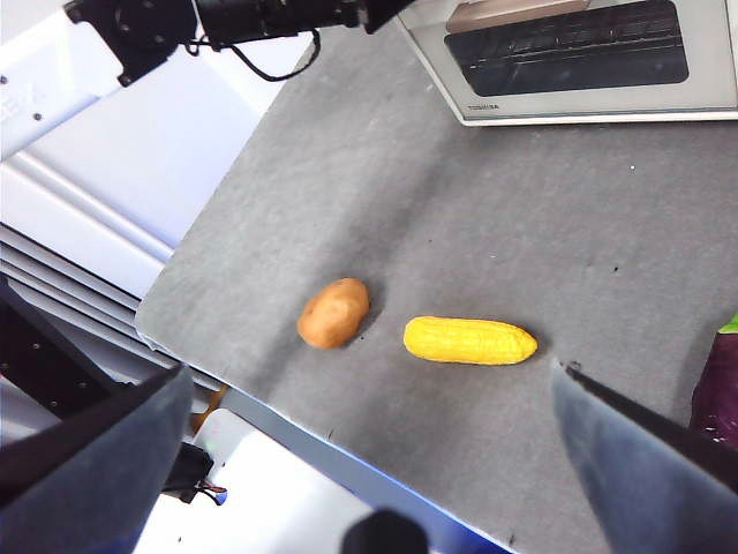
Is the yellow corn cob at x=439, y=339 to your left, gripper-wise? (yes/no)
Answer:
No.
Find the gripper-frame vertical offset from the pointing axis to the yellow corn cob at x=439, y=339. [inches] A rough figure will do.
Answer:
Down by 6 inches.
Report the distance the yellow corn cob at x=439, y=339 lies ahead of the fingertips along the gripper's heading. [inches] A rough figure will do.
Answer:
13 inches.
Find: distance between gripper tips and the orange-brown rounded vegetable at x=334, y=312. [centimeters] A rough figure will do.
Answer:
44 centimeters.
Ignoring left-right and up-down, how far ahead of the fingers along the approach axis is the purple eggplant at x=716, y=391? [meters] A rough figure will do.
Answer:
0.19 meters.
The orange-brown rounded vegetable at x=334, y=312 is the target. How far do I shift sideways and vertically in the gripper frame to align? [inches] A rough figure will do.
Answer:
Left by 2 inches, down by 7 inches.
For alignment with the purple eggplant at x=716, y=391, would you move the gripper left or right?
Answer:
Right.
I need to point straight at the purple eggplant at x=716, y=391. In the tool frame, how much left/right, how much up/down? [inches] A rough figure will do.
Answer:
Right by 9 inches, down by 5 inches.
